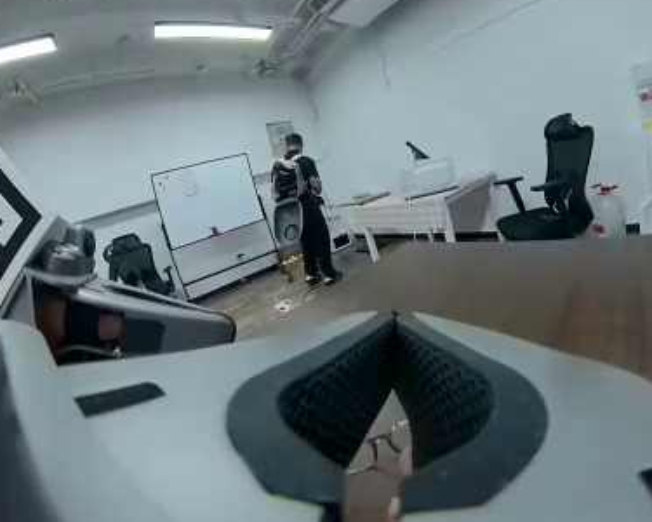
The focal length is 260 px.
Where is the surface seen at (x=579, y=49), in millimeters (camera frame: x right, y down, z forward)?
(1756, -1416, 875)

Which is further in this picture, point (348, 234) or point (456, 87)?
point (348, 234)

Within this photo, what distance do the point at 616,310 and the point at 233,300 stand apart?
3.359 meters

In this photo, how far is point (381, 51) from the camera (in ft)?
7.727

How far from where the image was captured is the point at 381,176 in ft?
10.449

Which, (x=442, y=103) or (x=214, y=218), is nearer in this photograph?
(x=442, y=103)

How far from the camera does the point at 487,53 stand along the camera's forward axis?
1.463 metres

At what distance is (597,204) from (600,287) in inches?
63.32

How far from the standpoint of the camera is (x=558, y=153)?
117.0 centimetres

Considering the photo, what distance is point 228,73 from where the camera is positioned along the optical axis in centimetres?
315.7

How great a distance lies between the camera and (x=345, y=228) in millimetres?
4136

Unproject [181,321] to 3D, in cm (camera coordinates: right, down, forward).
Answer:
(-8.8, 3.9, 16.3)

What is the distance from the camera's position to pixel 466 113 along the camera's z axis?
1.907 meters

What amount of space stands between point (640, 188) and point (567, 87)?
96.0 centimetres

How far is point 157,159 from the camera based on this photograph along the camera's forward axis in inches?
117.11

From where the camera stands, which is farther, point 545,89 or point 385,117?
point 385,117

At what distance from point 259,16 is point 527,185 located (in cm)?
336.9
